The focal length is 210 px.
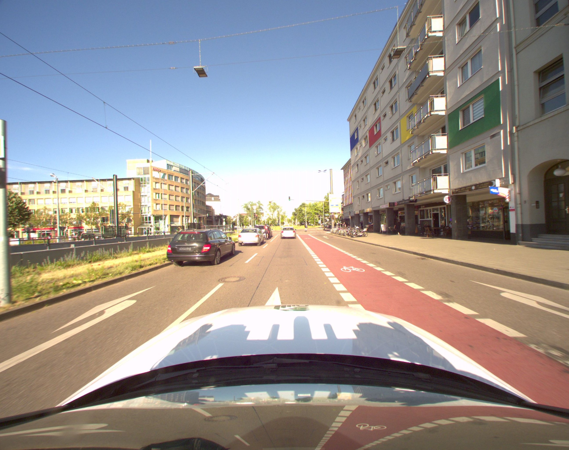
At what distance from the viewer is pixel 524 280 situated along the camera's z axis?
18.4 ft

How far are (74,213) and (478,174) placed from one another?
104 metres

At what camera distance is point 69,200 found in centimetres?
7288

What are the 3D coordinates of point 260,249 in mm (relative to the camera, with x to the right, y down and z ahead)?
(-1849, 1672, 14308)

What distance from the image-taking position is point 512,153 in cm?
1096

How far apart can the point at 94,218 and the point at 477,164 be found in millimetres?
93228

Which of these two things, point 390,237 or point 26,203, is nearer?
point 390,237

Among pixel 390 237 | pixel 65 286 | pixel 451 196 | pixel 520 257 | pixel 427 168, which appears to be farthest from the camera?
pixel 390 237

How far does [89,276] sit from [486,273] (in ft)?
39.5

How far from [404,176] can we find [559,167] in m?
12.0

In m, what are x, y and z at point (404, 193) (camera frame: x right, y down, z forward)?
(11.65, -3.02, 21.42)

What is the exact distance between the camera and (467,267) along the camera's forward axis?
24.0 ft

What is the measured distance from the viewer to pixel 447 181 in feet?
49.6

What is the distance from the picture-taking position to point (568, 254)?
765cm

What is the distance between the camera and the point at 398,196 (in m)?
22.5

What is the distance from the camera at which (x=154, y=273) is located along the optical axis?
23.9ft

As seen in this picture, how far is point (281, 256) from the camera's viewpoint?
10634 mm

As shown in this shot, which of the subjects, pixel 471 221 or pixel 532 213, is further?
pixel 471 221

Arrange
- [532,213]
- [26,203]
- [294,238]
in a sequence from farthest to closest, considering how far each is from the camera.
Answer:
[26,203]
[294,238]
[532,213]

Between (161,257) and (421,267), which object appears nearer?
(421,267)

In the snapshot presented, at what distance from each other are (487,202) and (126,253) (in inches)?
925

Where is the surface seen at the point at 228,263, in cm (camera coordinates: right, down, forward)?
(-253, 165, 900)

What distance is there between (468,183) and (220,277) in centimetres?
1578
